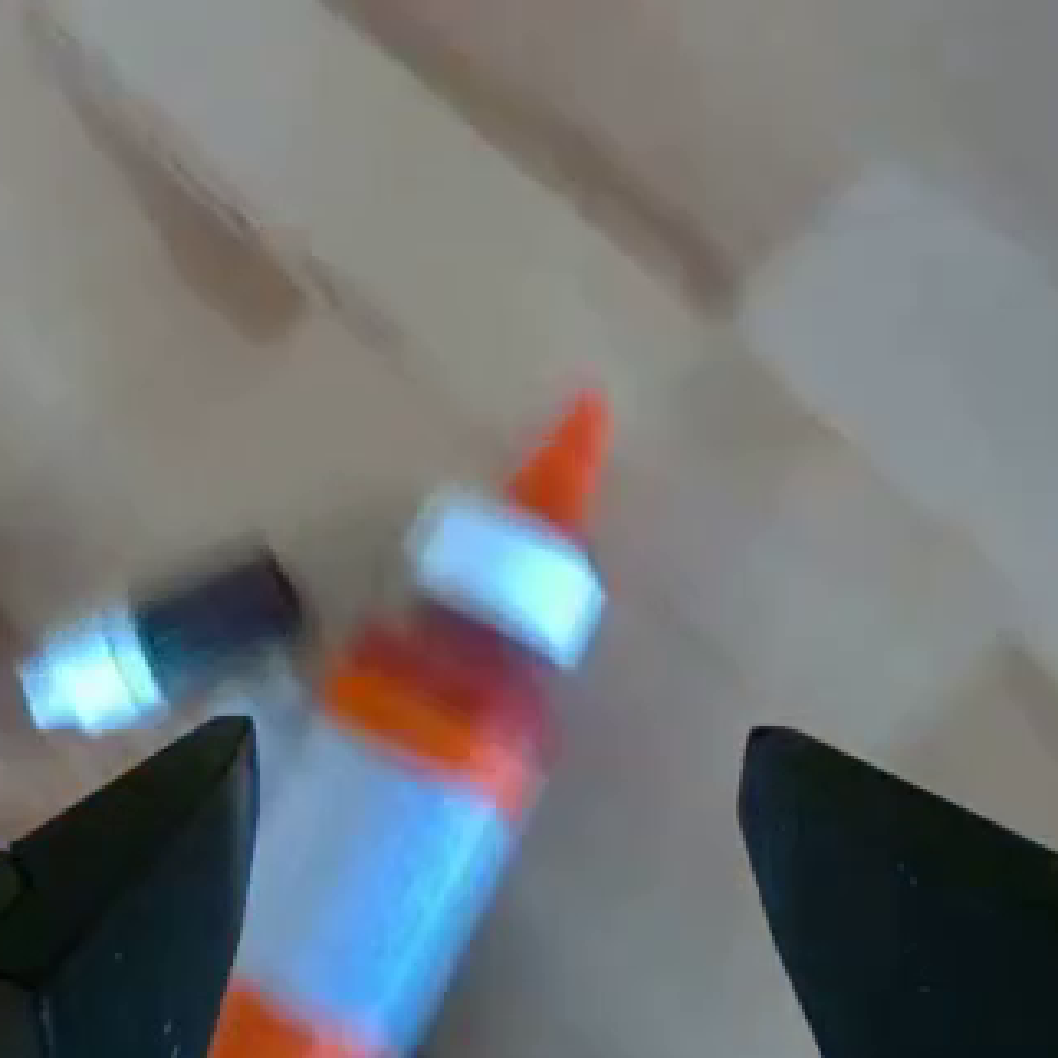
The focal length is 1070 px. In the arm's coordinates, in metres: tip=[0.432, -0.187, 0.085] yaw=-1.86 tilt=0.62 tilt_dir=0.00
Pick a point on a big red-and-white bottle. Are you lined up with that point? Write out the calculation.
Big red-and-white bottle: at (392, 829)
Where the gripper would land if lowered straight down: (573, 807)
Offset right in the picture ≈ -0.022 m
Offset up in the picture ≈ -0.004 m
Picture right, in the arm's axes = (cos(yaw), sin(yaw)) = (cos(-1.86), sin(-1.86)) = (-0.285, -0.958)
Picture up, in the arm's axes = (-sin(yaw), cos(yaw)) = (0.958, -0.285)
Move = offset right × picture right + offset up × picture up = -0.022 × (-0.285, -0.958) + (-0.004) × (0.958, -0.285) = (0.002, 0.022) m
Target = tip + move = (0.432, -0.187) + (0.002, 0.022) = (0.434, -0.165) m
Length of the move = √(0.002² + 0.022²) = 0.022 m
Lined up (within 0.02 m)? 0.022 ≥ 0.02, so no
